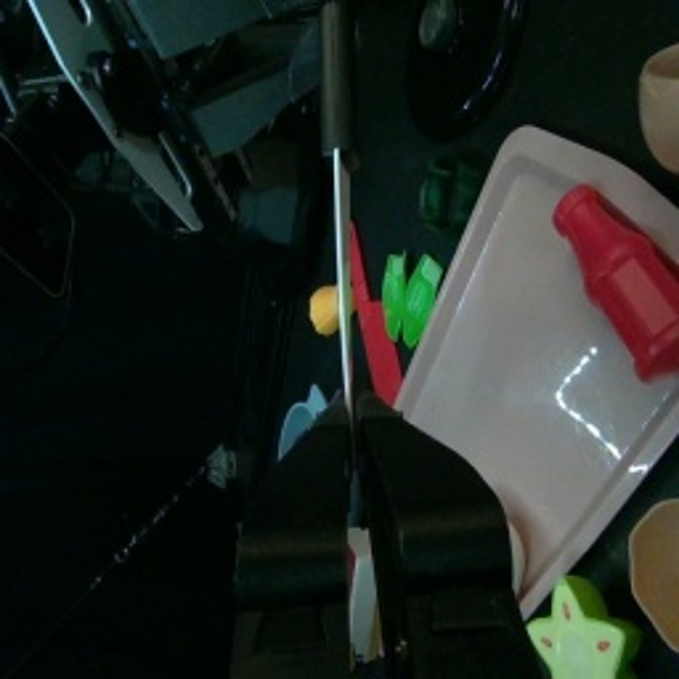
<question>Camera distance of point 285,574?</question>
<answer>around 70 mm</answer>
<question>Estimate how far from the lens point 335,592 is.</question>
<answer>around 70 mm</answer>
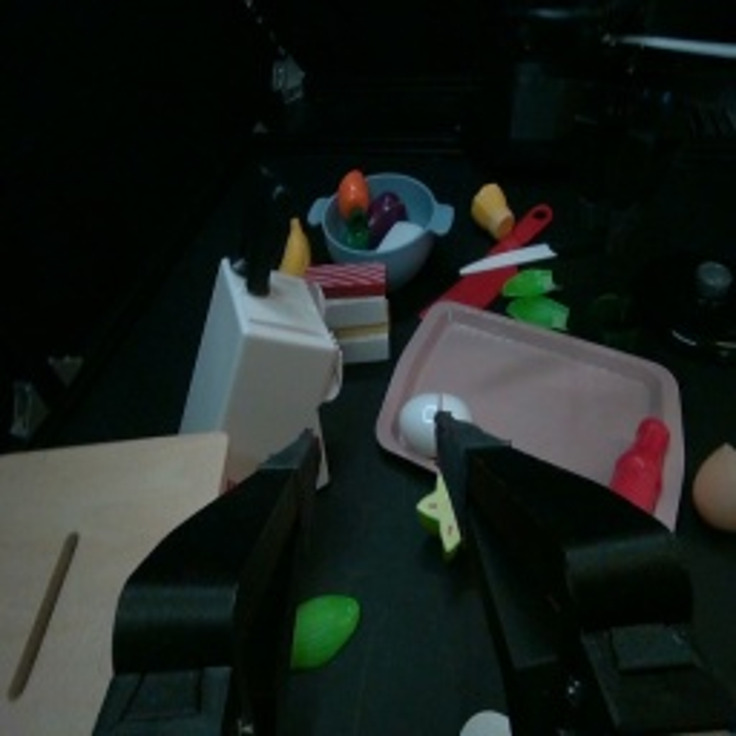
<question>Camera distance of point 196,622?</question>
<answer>around 69 mm</answer>
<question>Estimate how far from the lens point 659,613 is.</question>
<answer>around 72 mm</answer>
